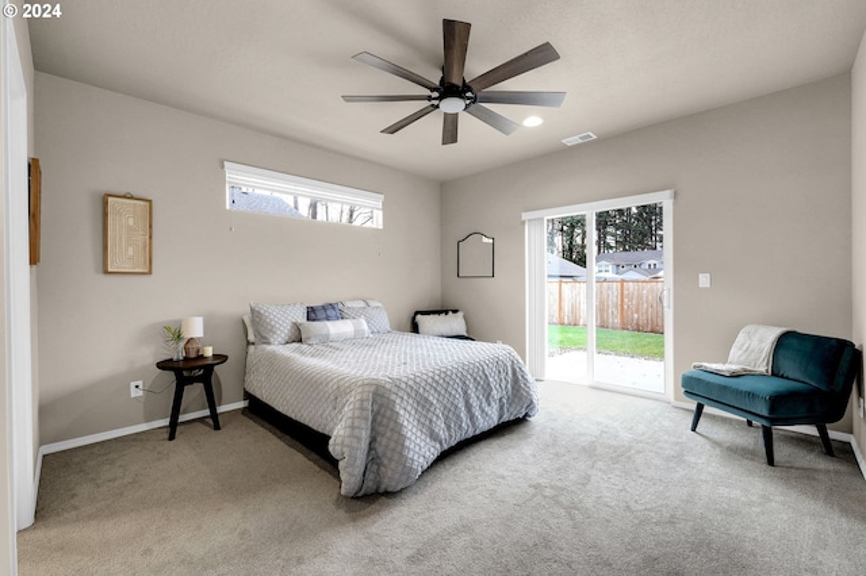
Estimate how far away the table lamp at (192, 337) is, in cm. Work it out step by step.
Endpoints: (191, 316), (192, 358)
Real span ≈ 34.2 cm
Span in the image = sqrt((192 - 191)^2 + (358 - 316)^2) = 42 px
Focal length ≈ 380 px
Depth = focal length * real span / span in the image = 380 * 34.2 / 42 = 309.4 cm
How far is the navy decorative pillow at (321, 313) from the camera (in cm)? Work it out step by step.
Endpoints: (305, 313), (340, 311)
Real span ≈ 36.1 cm
Span in the image = sqrt((340 - 305)^2 + (313 - 311)^2) = 35 px
Depth = focal length * real span / span in the image = 380 * 36.1 / 35 = 391.9 cm
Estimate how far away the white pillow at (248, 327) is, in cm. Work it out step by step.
Endpoints: (245, 313), (251, 344)
Real span ≈ 30.3 cm
Span in the image = sqrt((251 - 245)^2 + (344 - 313)^2) = 32 px
Depth = focal length * real span / span in the image = 380 * 30.3 / 32 = 359.8 cm
